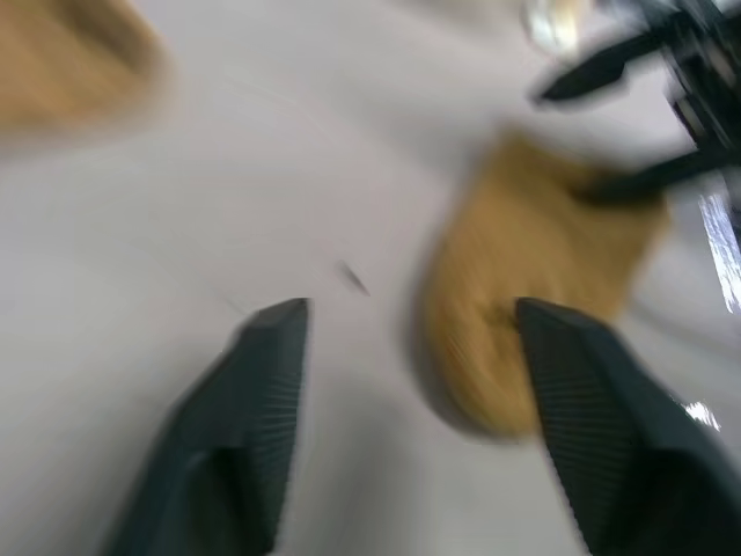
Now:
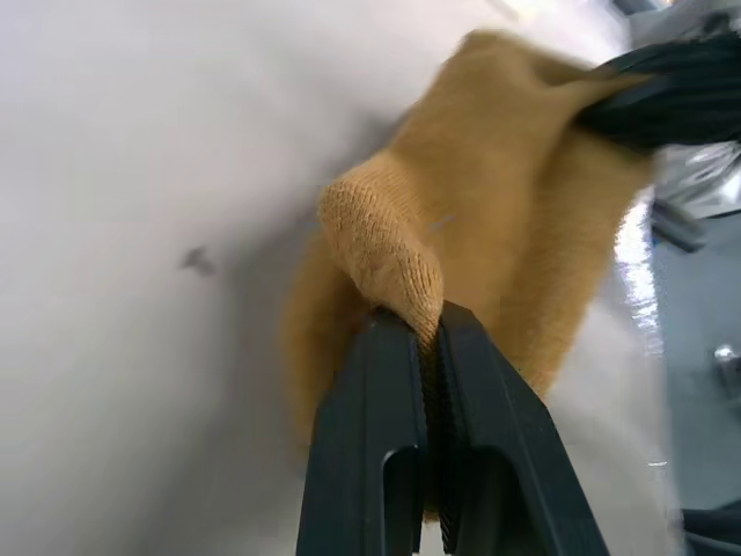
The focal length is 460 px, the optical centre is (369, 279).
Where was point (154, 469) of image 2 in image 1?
[359, 427]
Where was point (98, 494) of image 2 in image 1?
[326, 443]
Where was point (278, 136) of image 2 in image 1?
[391, 181]
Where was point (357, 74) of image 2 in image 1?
[440, 126]
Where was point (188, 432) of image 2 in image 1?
[377, 401]
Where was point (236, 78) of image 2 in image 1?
[351, 142]
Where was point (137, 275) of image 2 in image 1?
[316, 290]
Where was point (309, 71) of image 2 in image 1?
[403, 129]
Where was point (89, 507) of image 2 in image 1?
[322, 452]
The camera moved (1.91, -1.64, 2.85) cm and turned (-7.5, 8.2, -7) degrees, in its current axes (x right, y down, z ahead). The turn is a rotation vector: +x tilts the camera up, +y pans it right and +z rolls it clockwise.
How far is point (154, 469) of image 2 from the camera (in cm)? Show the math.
Match in image 1: (359, 427)
Lens distortion: small
With the camera's turn undone = (359, 427) rotated by (7.5, -8.2, 7) degrees = (280, 358)
Disparity in x = 280 - 154 = 126 px
Pixels from centre = 280 - 369 = -89 px
Depth = (focal length * move right - pixels from centre * move ahead) / disparity = (460 * 1.91 - (-89) * 2.85) / 126 = (878.6 - (-253.65)) / 126 = 1132.25 / 126 = 9.0 cm
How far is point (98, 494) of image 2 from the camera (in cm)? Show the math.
Match in image 1: (326, 443)
Lens distortion: small
With the camera's turn undone = (326, 443) rotated by (7.5, -8.2, 7) degrees = (245, 371)
Disparity in x = 245 - 98 = 147 px
Pixels from centre = 245 - 369 = -124 px
Depth = (focal length * move right - pixels from centre * move ahead) / disparity = (460 * 1.91 - (-124) * 2.85) / 147 = (878.6 - (-353.4)) / 147 = 1232 / 147 = 8.4 cm
